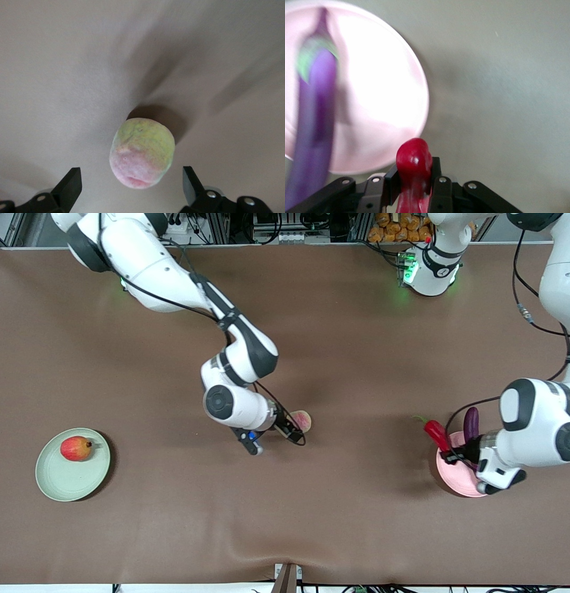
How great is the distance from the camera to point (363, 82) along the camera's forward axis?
210 millimetres

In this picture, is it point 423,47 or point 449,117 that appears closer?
point 423,47

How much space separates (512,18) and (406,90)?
0.159m

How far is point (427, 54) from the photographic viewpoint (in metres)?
0.213

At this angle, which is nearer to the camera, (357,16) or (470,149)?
(357,16)

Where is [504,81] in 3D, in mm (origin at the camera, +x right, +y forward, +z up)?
(105, 239, 37)

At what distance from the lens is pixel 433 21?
20.2 cm

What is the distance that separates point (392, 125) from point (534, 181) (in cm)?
27.8

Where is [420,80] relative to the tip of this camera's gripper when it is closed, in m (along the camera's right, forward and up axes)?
(0.001, 0.037, 0.094)

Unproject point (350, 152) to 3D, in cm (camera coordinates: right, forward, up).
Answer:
(-10.8, 23.5, -6.1)

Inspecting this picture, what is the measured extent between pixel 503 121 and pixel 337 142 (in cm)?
23.9

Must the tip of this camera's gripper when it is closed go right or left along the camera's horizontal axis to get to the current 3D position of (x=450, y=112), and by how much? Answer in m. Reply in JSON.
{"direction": "right", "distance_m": 0.041}

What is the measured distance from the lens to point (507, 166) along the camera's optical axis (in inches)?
11.49

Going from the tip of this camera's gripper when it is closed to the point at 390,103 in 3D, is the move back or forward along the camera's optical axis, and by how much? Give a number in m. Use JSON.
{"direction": "forward", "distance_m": 0.058}

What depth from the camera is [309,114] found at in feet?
0.570

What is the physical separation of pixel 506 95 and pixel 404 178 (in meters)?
0.191

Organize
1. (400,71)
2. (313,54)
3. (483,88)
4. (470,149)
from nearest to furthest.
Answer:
1. (313,54)
2. (400,71)
3. (483,88)
4. (470,149)

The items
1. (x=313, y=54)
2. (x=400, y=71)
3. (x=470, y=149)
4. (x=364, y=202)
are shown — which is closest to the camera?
(x=364, y=202)

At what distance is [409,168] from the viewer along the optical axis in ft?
0.393

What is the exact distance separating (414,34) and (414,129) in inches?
4.58

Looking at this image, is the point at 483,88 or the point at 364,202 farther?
the point at 483,88

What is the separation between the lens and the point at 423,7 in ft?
0.641

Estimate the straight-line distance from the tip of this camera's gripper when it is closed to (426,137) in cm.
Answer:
9.1

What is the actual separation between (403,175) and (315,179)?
0.413 ft

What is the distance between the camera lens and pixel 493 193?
103 millimetres

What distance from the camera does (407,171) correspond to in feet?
0.398

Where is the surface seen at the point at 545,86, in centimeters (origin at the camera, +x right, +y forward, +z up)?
(17.0, 24.9, 3.2)
